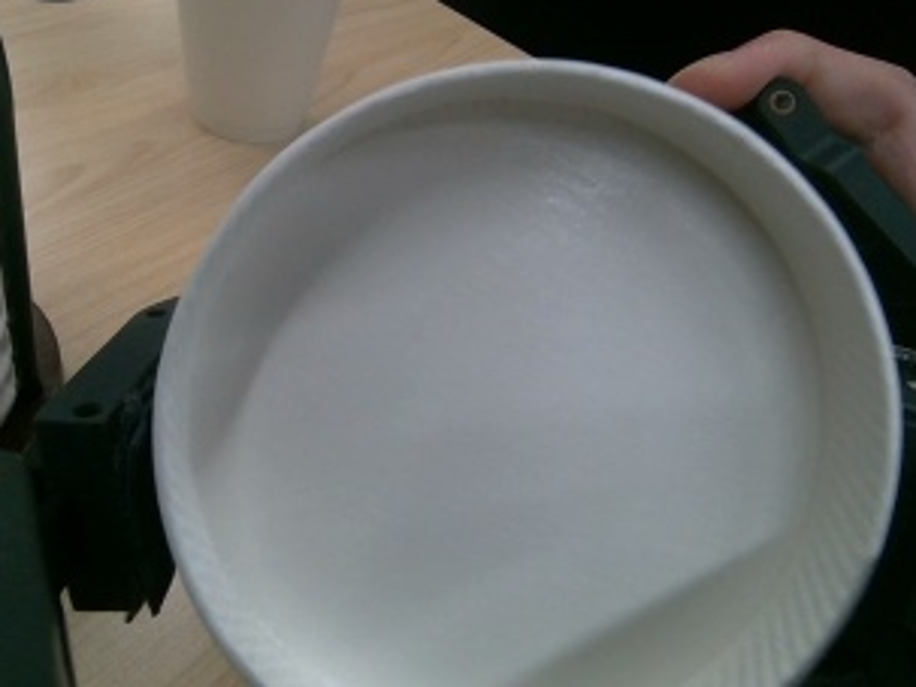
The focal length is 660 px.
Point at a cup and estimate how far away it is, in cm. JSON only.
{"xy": [530, 401], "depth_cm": 7.7}
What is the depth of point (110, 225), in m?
0.274
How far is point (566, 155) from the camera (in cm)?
7.6
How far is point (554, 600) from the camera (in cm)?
7.5
